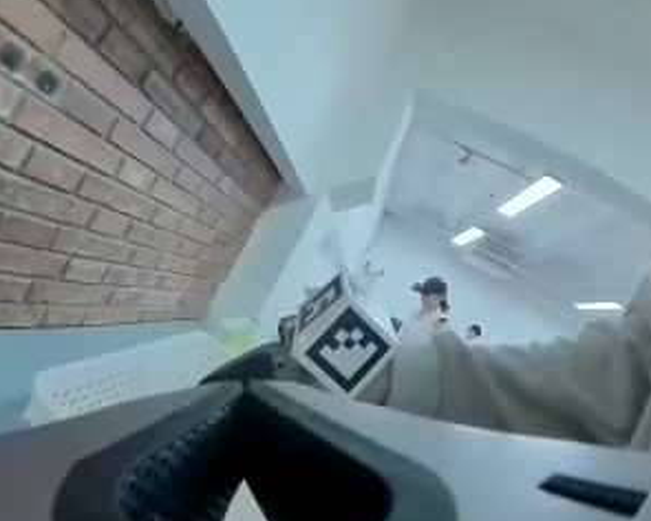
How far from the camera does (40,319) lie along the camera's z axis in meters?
0.539

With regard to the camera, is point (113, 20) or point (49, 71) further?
point (113, 20)

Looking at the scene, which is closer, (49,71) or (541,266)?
(49,71)

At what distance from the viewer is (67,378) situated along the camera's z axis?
23.2 centimetres

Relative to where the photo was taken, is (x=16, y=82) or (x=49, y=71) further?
(x=49, y=71)

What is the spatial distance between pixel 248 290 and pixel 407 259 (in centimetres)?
498.3

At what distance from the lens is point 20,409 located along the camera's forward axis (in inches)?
14.44

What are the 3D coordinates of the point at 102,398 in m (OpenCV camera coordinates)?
(-0.233, 0.159, 0.302)

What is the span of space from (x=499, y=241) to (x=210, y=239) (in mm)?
5584

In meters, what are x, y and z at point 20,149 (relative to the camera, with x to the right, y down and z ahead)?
(-0.450, -0.164, 0.353)

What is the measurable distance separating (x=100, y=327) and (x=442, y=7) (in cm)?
217.6

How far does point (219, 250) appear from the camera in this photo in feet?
3.913

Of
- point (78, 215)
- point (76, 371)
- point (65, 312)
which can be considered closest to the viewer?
point (76, 371)

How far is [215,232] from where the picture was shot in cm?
109.1

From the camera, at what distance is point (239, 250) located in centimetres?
137.4

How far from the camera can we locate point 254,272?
1397 millimetres

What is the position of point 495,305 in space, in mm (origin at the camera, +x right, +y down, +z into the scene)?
(2903, 789, 5701)

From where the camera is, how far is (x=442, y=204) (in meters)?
5.278

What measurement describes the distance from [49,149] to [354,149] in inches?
47.30

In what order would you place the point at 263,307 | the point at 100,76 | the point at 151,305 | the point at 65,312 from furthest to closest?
1. the point at 263,307
2. the point at 151,305
3. the point at 65,312
4. the point at 100,76

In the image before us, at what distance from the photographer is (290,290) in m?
1.635

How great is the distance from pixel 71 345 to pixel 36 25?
63.2cm

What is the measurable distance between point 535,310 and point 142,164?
649.2 centimetres
